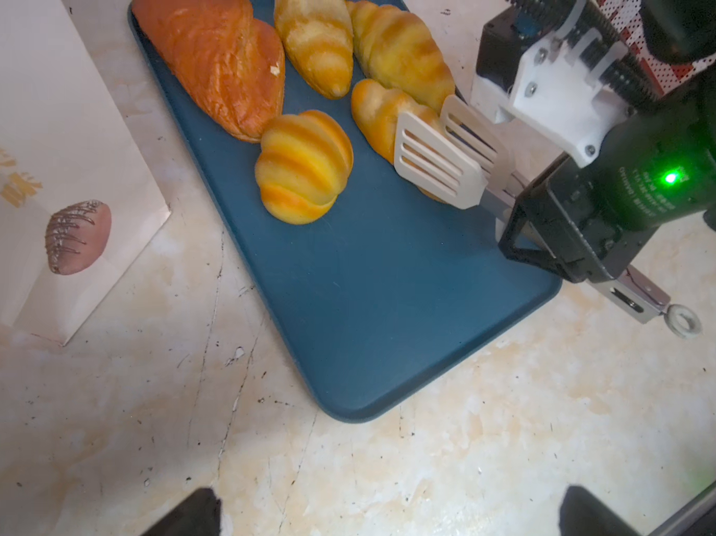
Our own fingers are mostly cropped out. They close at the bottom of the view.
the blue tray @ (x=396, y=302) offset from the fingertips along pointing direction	0.202 m
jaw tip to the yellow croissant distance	0.299 m
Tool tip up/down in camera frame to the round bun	up
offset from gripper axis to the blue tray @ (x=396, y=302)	right: 0.009 m / down: 0.040 m
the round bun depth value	0.251 m
